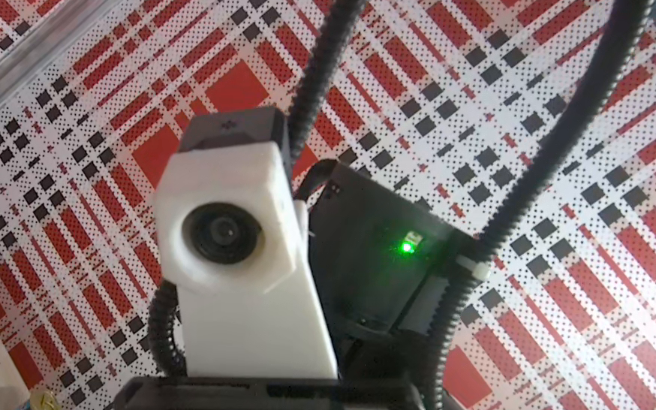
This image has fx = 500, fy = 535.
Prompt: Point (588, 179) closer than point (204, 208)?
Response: No

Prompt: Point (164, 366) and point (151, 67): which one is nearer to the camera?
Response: point (164, 366)

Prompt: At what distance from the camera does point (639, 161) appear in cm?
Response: 76.9

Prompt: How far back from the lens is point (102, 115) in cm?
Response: 74.1

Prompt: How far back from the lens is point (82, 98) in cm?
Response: 74.2

